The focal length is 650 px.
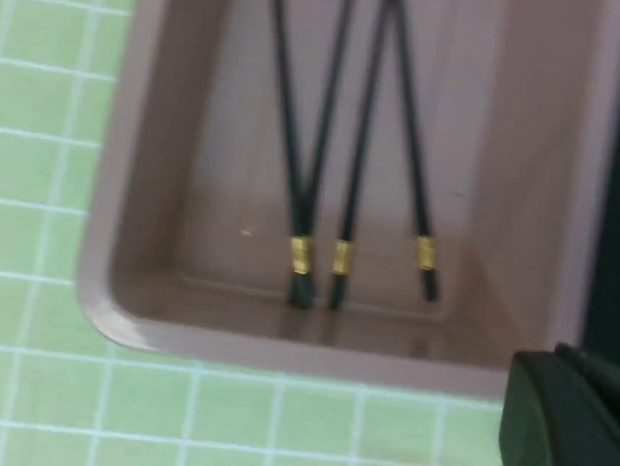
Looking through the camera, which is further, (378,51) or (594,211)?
(378,51)

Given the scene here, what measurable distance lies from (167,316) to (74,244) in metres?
0.10

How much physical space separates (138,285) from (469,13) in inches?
10.30

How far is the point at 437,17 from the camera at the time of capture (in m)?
0.41

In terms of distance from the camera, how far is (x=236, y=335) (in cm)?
28.9

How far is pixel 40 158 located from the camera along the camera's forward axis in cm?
37.1

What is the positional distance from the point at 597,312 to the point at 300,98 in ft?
0.72

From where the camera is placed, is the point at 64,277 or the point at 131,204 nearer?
the point at 131,204

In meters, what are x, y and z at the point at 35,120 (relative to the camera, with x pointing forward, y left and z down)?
(0.373, 0.157, -0.064)

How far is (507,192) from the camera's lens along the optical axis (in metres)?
0.37

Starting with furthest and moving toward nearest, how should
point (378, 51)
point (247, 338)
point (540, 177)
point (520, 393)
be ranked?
point (378, 51) → point (540, 177) → point (247, 338) → point (520, 393)

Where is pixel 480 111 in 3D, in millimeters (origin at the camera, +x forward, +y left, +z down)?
(406, -105, -75)

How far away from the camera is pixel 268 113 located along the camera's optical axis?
38.8 cm

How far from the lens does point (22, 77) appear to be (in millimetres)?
375

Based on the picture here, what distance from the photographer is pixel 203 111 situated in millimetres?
378

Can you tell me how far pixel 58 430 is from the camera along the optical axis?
0.36 m

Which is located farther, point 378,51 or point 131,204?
point 378,51

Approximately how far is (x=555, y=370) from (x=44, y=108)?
34.3 centimetres

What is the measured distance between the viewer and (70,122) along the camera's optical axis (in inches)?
14.79

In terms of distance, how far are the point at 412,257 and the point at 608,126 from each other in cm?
12.8

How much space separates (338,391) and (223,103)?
0.595 ft

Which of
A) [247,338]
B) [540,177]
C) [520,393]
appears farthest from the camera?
[540,177]

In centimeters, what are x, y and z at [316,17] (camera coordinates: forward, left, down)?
(39.9, -0.4, -13.1)
